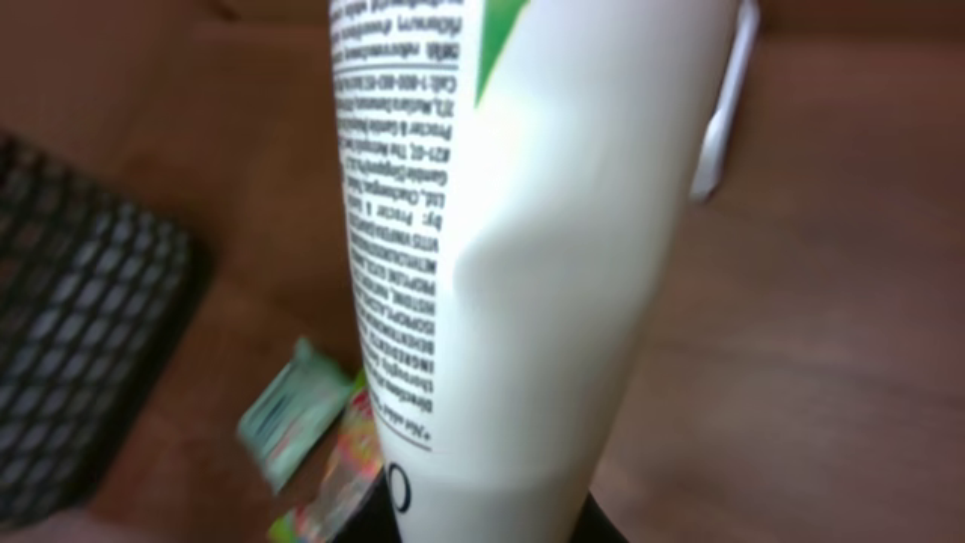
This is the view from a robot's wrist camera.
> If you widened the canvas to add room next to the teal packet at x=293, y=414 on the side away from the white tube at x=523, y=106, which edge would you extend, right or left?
left
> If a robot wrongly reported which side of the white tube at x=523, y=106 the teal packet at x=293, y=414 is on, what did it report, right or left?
right
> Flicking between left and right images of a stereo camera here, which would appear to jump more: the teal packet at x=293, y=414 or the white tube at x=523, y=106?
the white tube
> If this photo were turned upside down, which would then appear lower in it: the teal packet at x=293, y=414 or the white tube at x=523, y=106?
the white tube
